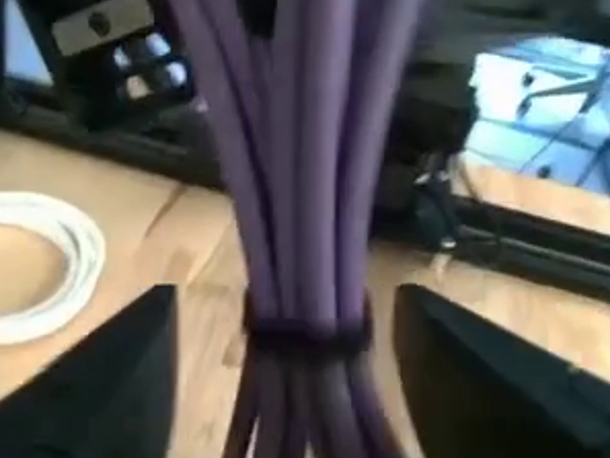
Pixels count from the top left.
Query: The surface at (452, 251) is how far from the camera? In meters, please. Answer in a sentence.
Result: The camera sees the surface at (452, 251) at a depth of 0.554 m.
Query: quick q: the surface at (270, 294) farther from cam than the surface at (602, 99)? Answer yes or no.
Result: No
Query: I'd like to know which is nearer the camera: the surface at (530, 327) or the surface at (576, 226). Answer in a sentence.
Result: Of the surface at (576, 226) and the surface at (530, 327), the one nearer the lens is the surface at (530, 327).
